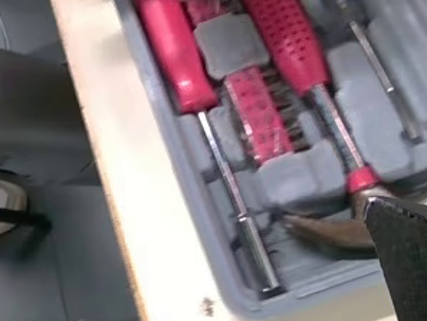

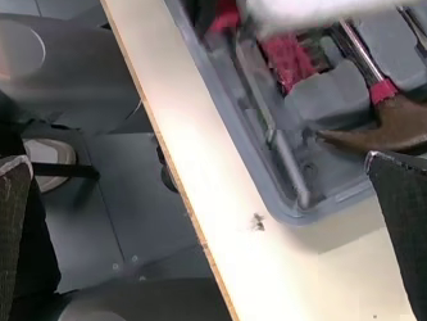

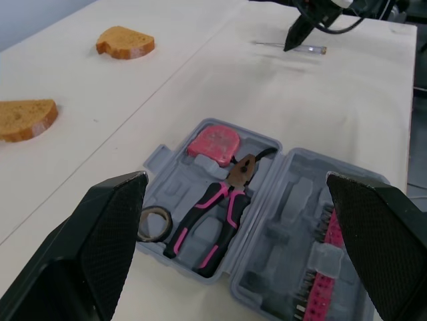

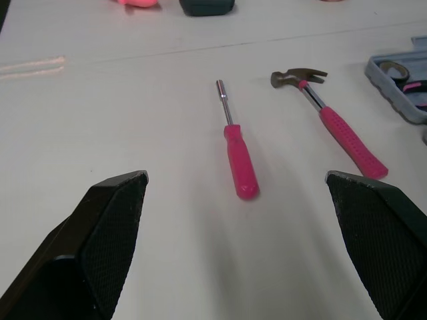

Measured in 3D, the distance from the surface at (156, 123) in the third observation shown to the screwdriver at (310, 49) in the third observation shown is 346 mm.
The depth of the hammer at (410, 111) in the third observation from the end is 242 mm.
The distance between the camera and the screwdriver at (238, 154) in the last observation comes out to 252 mm.
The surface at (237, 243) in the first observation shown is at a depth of 257 mm.
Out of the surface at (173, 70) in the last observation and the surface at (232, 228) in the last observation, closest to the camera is the surface at (232, 228) in the last observation.
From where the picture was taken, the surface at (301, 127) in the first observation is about 268 mm away.
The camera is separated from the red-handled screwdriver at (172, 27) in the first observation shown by 282 mm.
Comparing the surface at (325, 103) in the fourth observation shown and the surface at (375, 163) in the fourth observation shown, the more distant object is the surface at (325, 103) in the fourth observation shown.
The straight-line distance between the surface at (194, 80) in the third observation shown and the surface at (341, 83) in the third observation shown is 258 mm.
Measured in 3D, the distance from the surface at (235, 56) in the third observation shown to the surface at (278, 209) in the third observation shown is 344 mm.
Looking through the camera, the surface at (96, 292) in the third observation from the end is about 356 mm away.
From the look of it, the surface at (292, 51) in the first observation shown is 272 mm from the camera.
